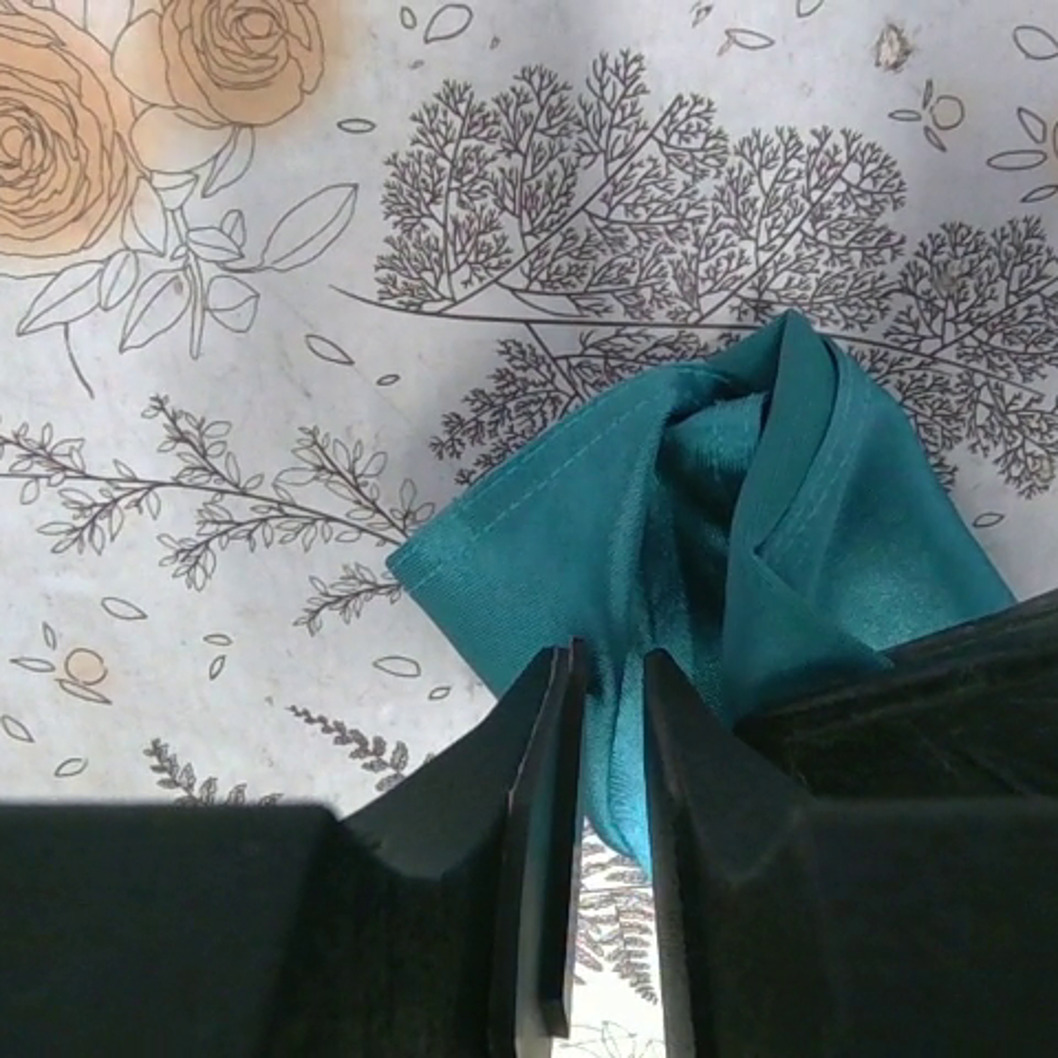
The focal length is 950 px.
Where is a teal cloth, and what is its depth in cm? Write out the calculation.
Pixel: (724, 527)
Opposite edges: (586, 407), (793, 690)
Size in the image = sqrt((793 - 586)^2 + (690 - 407)^2) = 351 px
Physical size: about 5.1 cm
Depth = focal length * physical size / size in the image = 950 * 5.1 / 351 = 13.8 cm
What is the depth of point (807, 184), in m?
0.161
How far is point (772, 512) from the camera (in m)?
0.135
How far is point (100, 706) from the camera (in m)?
0.179
